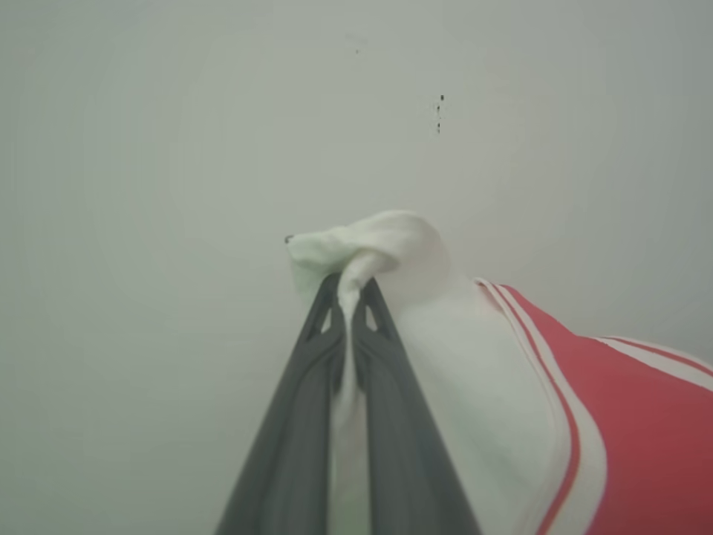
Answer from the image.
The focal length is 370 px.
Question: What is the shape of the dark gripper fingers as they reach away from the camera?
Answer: Long and tapered

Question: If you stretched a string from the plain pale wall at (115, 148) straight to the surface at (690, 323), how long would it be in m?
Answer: 0.687m

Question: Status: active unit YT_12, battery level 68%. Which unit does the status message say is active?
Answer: The active unit is YT_12.

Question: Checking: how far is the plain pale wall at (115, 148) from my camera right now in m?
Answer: 0.367m

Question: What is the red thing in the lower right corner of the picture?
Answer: It is a red section of cloth with white and red striped edging.

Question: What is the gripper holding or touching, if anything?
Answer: The gripper is pinching a piece of white fabric between its fingertips.

